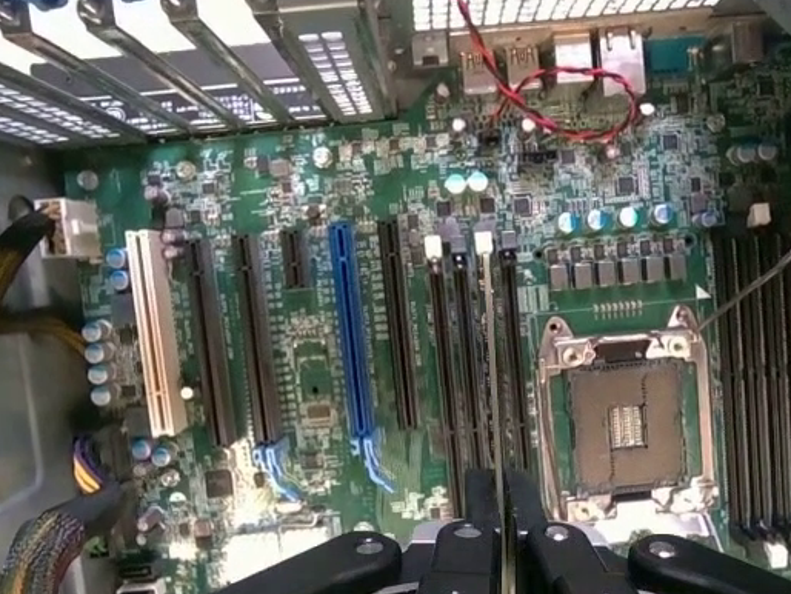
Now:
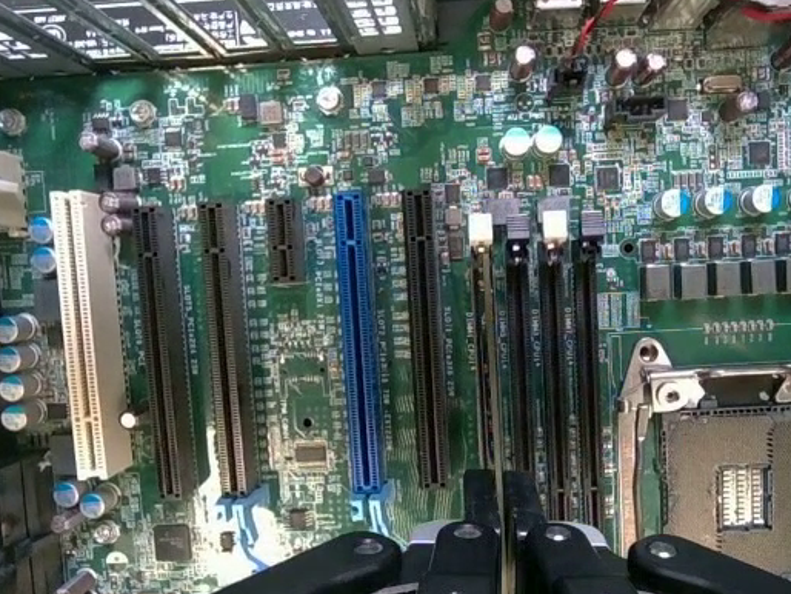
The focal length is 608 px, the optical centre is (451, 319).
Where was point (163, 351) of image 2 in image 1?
[210, 342]
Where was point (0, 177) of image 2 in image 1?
[86, 222]
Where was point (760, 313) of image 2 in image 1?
[633, 296]
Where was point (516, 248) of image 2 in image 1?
[458, 258]
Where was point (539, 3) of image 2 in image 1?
[466, 89]
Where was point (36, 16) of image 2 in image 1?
[100, 102]
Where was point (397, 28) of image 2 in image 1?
[368, 105]
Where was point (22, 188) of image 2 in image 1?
[97, 228]
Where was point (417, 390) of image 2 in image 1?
[394, 361]
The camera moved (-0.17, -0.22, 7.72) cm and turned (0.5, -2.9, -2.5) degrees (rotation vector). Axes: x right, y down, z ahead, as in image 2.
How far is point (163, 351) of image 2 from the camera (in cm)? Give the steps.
In image 1: (210, 342)
Lens distortion: small
Without the rotation = (210, 342) rotated by (-0.5, 2.9, 2.5) degrees = (244, 337)
Parallax in x = 244 - 163 = 81 px
Pixels from centre = 244 - 451 = -207 px
Depth = (focal length * move right - pixels from centre * move ahead) / parallax = (608 * (-0.17) - (-207) * 7.72) / 81 = (-103.36 - (-1598.04)) / 81 = 1494.68 / 81 = 18.5 cm
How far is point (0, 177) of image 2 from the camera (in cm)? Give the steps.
In image 1: (86, 222)
Lens distortion: small
Without the rotation = (86, 222) rotated by (-0.5, 2.9, 2.5) degrees = (131, 215)
Parallax in x = 131 - 0 = 131 px
Pixels from centre = 131 - 451 = -320 px
Depth = (focal length * move right - pixels from centre * move ahead) / parallax = (608 * (-0.17) - (-320) * 7.72) / 131 = (-103.36 - (-2470.4)) / 131 = 2367.04 / 131 = 18.1 cm
